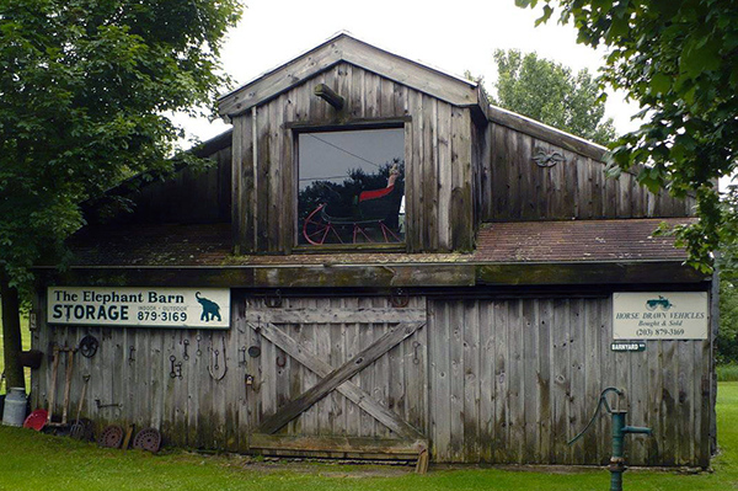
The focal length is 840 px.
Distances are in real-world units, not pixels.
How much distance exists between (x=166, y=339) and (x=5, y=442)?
2695 mm

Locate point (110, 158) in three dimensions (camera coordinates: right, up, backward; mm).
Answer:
(-3859, 1302, -12516)

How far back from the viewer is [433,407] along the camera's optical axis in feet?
37.7

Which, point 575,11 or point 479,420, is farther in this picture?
point 479,420

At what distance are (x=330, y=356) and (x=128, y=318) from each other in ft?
10.3

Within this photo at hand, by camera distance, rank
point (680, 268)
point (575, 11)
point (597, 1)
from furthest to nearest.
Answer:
point (680, 268)
point (575, 11)
point (597, 1)

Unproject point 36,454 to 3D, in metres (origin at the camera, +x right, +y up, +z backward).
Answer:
(-4.66, -2.93, -11.77)

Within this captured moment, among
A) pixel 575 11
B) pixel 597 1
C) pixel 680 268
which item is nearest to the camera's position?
pixel 597 1

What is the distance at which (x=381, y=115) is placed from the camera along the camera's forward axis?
1193cm

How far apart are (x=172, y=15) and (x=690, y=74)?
1227cm

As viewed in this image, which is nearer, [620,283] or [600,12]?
[600,12]

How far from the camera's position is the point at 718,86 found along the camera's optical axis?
6020 millimetres

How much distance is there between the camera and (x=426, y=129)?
11.8m

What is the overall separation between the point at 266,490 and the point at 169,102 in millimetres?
6885

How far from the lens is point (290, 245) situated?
12219 millimetres

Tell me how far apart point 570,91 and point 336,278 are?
27.2 meters

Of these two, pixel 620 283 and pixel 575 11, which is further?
pixel 620 283

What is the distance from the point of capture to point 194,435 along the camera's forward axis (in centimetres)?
1228

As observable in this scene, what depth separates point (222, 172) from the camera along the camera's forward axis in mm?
14336

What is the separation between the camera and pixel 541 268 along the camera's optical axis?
35.9 feet

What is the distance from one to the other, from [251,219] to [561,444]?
17.7 ft

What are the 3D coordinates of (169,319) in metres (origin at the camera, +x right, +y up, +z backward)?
(-2.93, -1.08, -12.30)

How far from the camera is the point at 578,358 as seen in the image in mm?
11117
